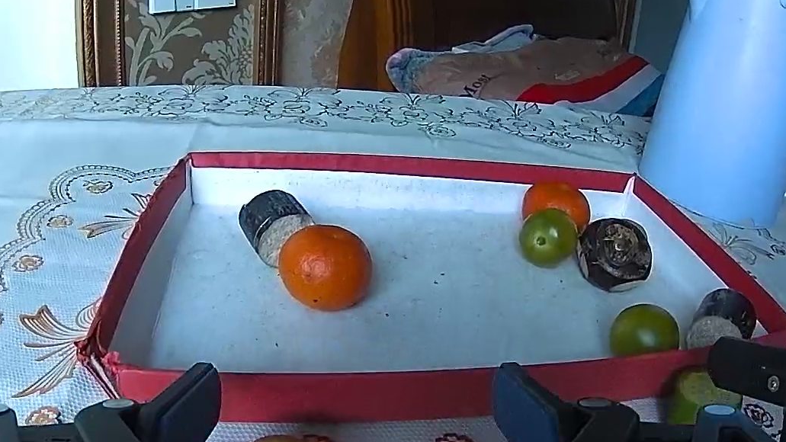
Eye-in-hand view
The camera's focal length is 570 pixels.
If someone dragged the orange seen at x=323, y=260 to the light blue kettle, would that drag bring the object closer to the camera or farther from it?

Farther

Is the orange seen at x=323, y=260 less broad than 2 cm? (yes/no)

No

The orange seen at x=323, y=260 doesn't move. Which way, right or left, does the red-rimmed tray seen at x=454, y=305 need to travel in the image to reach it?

Left

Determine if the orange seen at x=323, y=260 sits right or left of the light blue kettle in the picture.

Left

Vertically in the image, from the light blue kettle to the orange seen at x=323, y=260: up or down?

Down

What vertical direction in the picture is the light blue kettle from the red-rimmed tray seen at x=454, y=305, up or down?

Up

